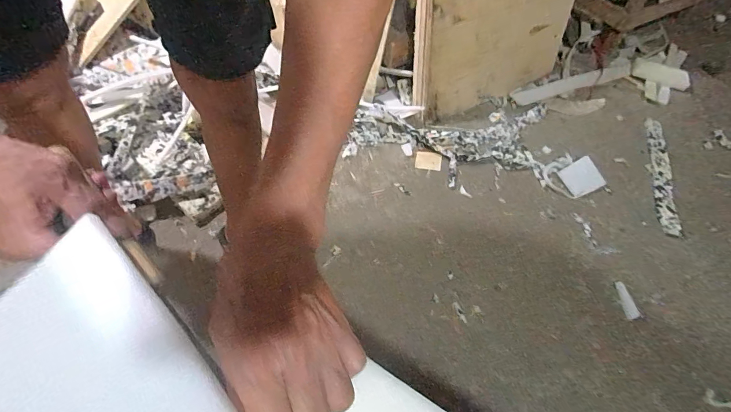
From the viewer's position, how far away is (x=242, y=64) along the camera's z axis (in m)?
0.484

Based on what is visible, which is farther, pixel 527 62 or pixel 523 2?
pixel 527 62

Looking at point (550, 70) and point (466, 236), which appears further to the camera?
point (550, 70)

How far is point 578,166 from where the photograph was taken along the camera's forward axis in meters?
1.031

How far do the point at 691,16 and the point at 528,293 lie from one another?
5.679 feet

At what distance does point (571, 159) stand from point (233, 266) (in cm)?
106.3

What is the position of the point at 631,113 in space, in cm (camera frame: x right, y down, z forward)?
(87.6, -30.6, 122.3)

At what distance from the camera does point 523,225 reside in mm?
945

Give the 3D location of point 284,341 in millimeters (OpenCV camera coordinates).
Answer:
(-45, 75, 206)

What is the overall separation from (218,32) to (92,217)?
30.1 cm

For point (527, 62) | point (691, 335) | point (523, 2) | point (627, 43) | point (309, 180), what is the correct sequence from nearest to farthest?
point (309, 180) → point (691, 335) → point (523, 2) → point (527, 62) → point (627, 43)

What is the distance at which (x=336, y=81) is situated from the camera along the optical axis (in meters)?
0.239

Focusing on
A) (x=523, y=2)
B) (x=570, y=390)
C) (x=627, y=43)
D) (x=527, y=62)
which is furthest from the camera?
(x=627, y=43)

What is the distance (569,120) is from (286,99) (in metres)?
1.187

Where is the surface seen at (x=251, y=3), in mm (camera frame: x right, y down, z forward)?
(-142, -253, 463)

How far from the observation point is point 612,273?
87.9 centimetres

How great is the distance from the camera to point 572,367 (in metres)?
0.767

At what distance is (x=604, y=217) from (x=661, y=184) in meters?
0.215

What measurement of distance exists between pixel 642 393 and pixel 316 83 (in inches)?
35.19

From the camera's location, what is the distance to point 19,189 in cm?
25.4

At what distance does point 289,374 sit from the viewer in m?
0.203

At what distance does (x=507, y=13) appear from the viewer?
101.8cm

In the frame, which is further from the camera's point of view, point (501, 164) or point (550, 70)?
point (550, 70)
